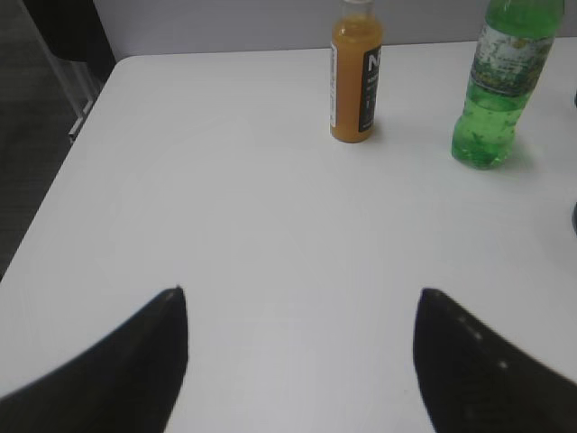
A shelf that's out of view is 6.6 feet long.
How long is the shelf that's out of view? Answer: 6.6 feet
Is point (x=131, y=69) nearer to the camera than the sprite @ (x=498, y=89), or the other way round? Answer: The sprite @ (x=498, y=89).
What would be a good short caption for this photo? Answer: Two bottles on a white table
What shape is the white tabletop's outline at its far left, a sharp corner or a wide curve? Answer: A sharp corner
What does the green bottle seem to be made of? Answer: Clear green plastic
